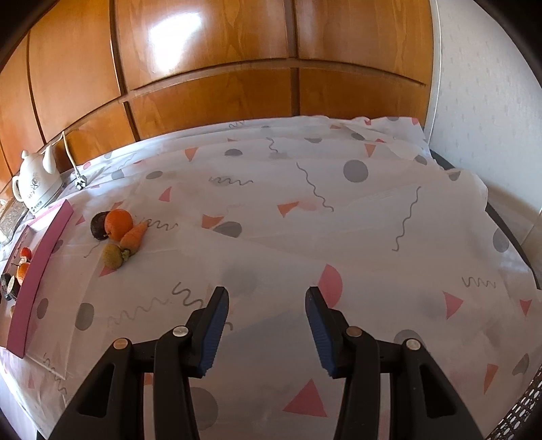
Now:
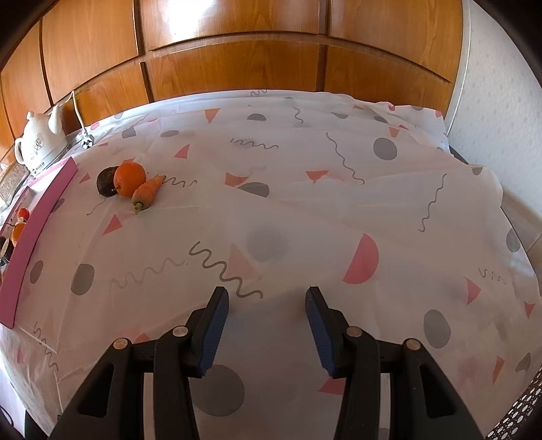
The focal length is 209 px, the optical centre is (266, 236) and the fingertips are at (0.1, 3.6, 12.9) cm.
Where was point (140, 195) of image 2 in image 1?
[126, 242]
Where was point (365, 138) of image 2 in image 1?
[335, 163]
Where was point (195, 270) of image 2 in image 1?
[177, 308]
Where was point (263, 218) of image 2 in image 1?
[235, 257]
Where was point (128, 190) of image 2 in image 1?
[117, 236]
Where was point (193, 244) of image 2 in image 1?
[175, 284]
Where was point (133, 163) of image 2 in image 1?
[120, 210]
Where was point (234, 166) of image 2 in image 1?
[212, 206]
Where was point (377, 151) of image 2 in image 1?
[348, 174]
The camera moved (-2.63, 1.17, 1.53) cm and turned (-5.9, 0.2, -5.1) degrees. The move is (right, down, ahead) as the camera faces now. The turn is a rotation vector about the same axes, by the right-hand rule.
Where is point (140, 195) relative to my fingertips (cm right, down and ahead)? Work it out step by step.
Same point in image 1: (126, 242)
Lens distortion: too large to triangulate
Depth by eye ≈ 16.8 cm
Right of the camera ≈ -11.9 cm
Down from the camera ≈ -3.9 cm
Offset = (right, down, depth) - fingertips = (-11.9, -3.9, 16.8) - (0.1, 3.6, 12.9) = (-12.0, -7.5, 3.9) cm
Between the fingers? no
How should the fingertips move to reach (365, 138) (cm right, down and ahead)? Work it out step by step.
Same point in image 1: (335, 163)
Lens distortion: too large to triangulate
Depth by eye ≈ 20.9 cm
Right of the camera ≈ 11.9 cm
Down from the camera ≈ -11.7 cm
Offset = (right, down, depth) - fingertips = (11.9, -11.7, 20.9) - (0.1, 3.6, 12.9) = (11.8, -15.3, 8.0) cm
Between the fingers? no
